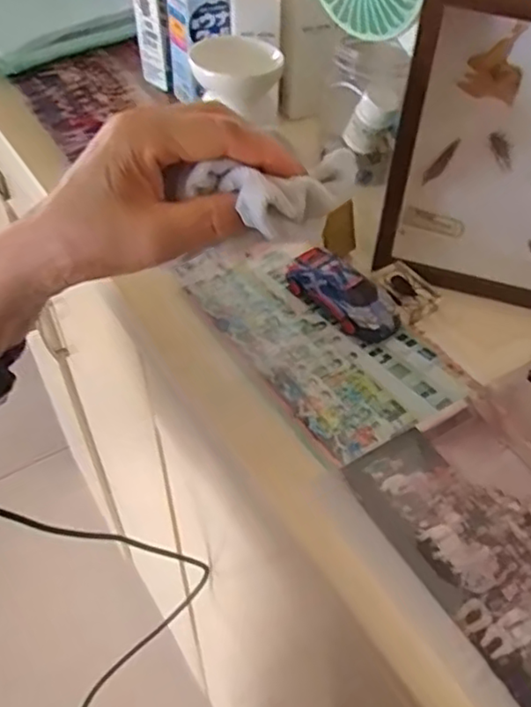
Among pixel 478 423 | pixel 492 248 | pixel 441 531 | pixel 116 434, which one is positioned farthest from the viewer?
pixel 116 434

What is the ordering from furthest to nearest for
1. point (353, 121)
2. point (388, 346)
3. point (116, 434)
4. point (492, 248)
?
point (116, 434) > point (353, 121) > point (492, 248) > point (388, 346)

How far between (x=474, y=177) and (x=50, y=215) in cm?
26.7

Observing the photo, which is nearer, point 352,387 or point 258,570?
point 352,387

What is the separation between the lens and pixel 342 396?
1.245 feet

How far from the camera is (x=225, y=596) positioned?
74.3 centimetres

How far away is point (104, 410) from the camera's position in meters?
0.935

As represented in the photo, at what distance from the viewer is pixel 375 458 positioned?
1.146 ft

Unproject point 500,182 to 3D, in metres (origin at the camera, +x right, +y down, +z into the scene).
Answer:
(0.156, -0.113, 0.409)

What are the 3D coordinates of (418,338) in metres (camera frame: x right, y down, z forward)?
(0.102, -0.009, 0.413)

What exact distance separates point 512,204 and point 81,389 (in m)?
0.677

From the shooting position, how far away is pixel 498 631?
11.25 inches

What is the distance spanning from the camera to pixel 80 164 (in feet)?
0.986

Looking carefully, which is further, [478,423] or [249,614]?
[249,614]

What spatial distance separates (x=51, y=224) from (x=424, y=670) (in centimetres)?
27.1

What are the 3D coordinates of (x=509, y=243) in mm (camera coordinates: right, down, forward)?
(175, -79, 439)

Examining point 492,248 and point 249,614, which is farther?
point 249,614

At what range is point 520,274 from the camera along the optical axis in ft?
1.482

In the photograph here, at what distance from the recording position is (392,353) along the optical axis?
1.325 feet

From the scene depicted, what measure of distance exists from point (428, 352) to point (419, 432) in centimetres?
6.5

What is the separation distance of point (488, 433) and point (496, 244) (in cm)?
15.4

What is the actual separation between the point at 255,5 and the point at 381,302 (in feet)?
0.976

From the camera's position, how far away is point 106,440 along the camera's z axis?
0.951m
